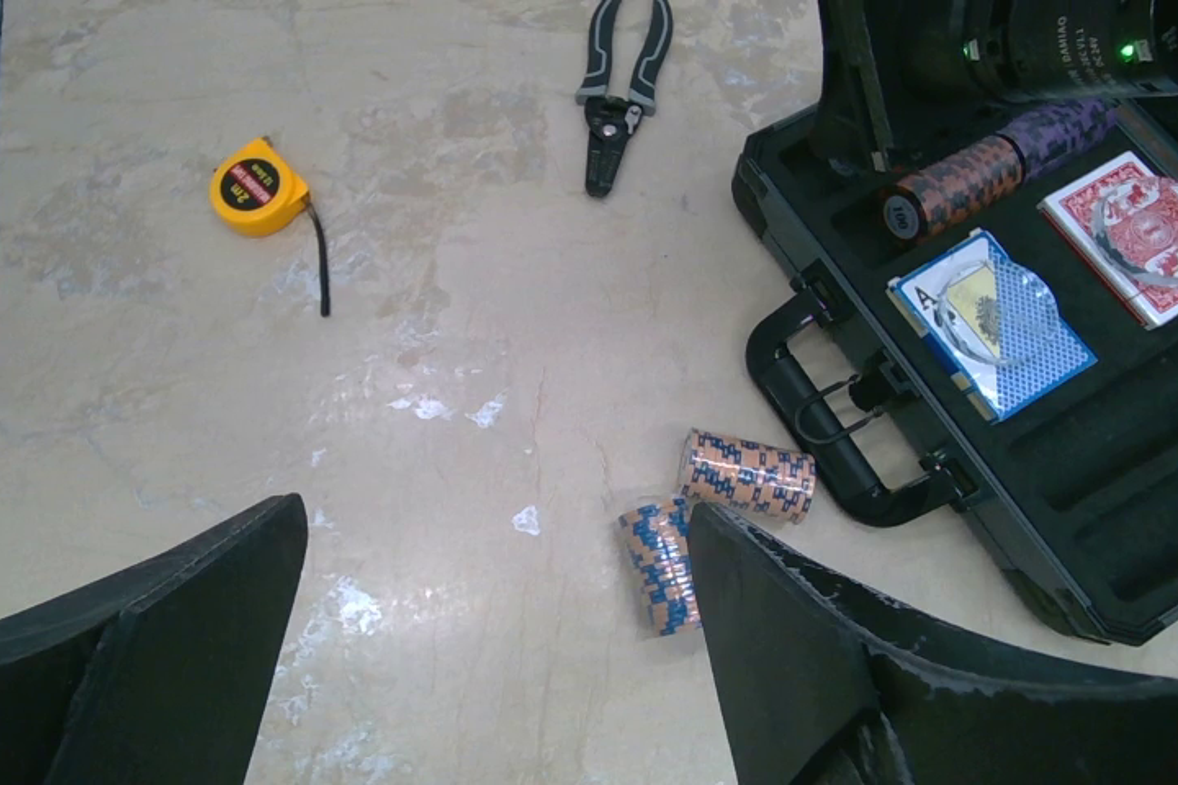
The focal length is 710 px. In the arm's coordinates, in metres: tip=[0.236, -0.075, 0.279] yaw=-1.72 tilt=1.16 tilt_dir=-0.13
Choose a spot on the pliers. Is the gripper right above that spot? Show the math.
Pliers: pixel (615, 115)
Where the gripper would land: (538, 588)
Offset right in the image ≈ 0.055 m
Offset up in the image ≈ 0.315 m
Image right, in the arm's axes = (cos(yaw), sin(yaw)) = (cos(-1.72), sin(-1.72)) = (-0.149, -0.989)
Image up, in the arm's axes = (-sin(yaw), cos(yaw)) = (0.989, -0.149)
Move = offset right × image right + offset up × image up = 0.055 × (-0.149, -0.989) + 0.315 × (0.989, -0.149) = (0.303, -0.101) m
Goal = tip + move = (0.236, -0.075) + (0.303, -0.101) = (0.539, -0.176) m
Length of the move = √(0.303² + (-0.101)²) = 0.319 m
Lined up (within 0.02 m)? 0.319 ≥ 0.02, so no
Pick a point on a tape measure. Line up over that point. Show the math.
Tape measure: pixel (259, 192)
Where the gripper would land: (538, 588)
Offset right in the image ≈ -0.182 m
Offset up in the image ≈ 0.252 m
Image right, in the arm's axes = (cos(yaw), sin(yaw)) = (cos(-1.72), sin(-1.72)) = (-0.149, -0.989)
Image up, in the arm's axes = (-sin(yaw), cos(yaw)) = (0.989, -0.149)
Move = offset right × image right + offset up × image up = -0.182 × (-0.149, -0.989) + 0.252 × (0.989, -0.149) = (0.276, 0.142) m
Goal = tip + move = (0.236, -0.075) + (0.276, 0.142) = (0.512, 0.067) m
Length of the move = √(0.276² + 0.142²) = 0.310 m
Lined up to begin with (within 0.02 m)? 0.310 ≥ 0.02, so no
